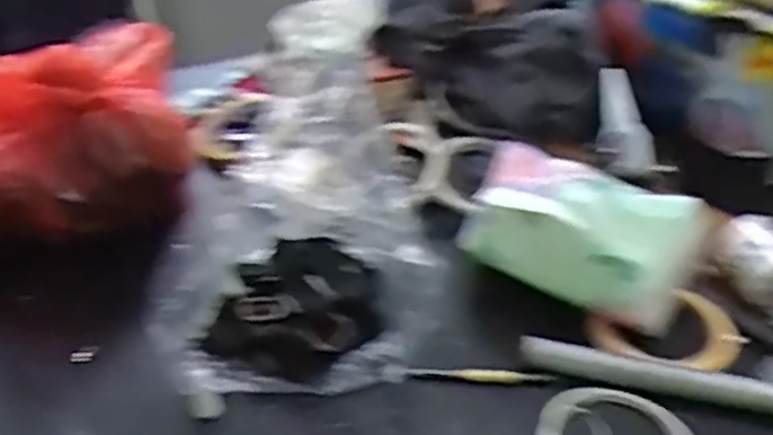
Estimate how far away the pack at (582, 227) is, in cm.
53.1
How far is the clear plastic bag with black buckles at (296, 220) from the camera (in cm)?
53.5
